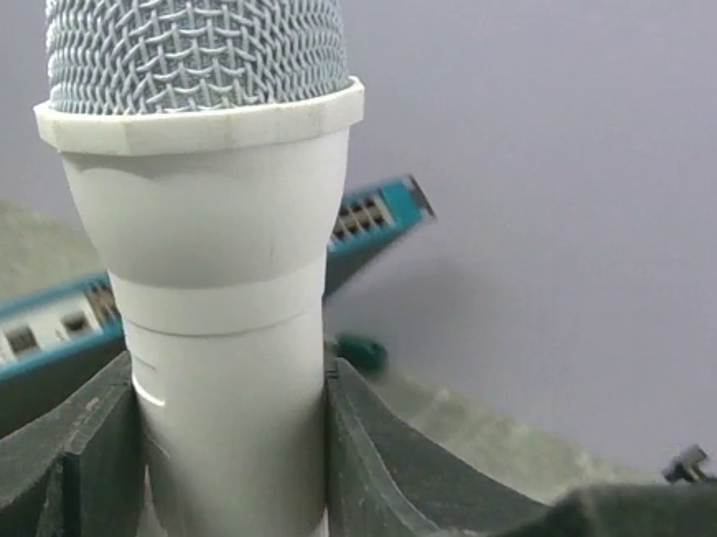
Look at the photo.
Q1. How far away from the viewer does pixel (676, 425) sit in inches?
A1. 30.0 in

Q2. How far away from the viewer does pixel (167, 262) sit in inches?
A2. 3.9 in

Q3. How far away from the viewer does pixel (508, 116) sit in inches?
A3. 25.8 in

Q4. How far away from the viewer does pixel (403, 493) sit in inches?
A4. 3.1 in

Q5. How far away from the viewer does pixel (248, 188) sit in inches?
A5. 3.7 in

